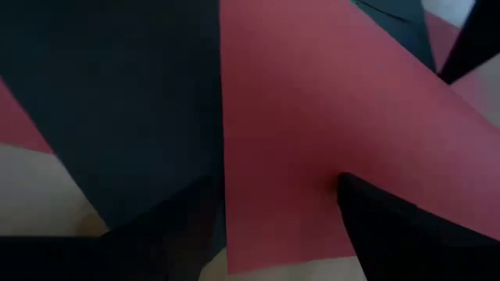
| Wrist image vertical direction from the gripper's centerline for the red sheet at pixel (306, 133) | up |
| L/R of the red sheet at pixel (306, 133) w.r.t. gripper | right |
